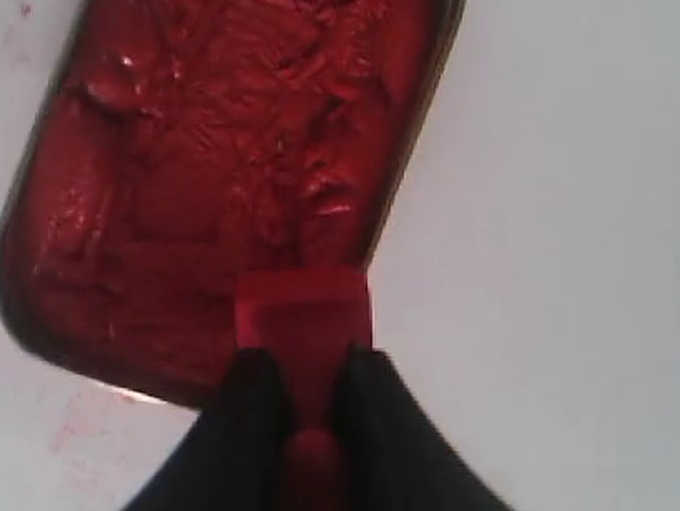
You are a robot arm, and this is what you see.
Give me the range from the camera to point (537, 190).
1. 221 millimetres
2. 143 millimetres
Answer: 1
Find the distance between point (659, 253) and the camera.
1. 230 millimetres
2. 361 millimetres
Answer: 1
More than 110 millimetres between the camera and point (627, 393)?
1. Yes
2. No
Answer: 1
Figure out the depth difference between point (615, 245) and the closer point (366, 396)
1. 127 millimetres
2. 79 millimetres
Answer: 1
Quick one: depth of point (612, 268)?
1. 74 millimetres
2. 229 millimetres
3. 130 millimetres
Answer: 2
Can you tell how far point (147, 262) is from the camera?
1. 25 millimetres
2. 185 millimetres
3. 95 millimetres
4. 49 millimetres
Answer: 2
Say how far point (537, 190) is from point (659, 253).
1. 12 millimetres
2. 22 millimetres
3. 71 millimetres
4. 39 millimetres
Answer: 4
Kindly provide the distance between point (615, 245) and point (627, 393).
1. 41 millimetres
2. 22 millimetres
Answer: 1
